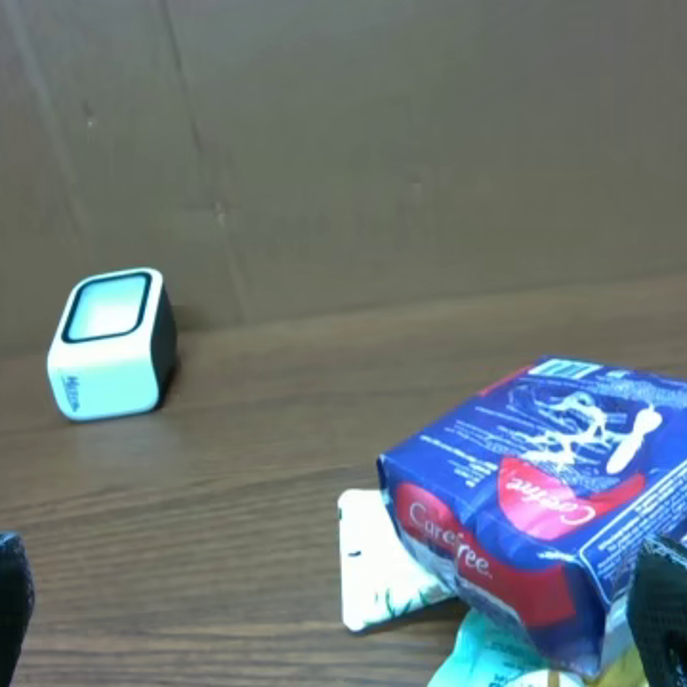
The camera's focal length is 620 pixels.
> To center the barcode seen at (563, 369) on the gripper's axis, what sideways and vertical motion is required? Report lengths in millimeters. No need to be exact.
To center the barcode seen at (563, 369) on the tool axis, the gripper moves 112 millimeters right and 64 millimeters down.
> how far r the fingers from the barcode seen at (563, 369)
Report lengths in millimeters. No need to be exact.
The distance separating the barcode seen at (563, 369) from the fingertips is 232 millimeters.
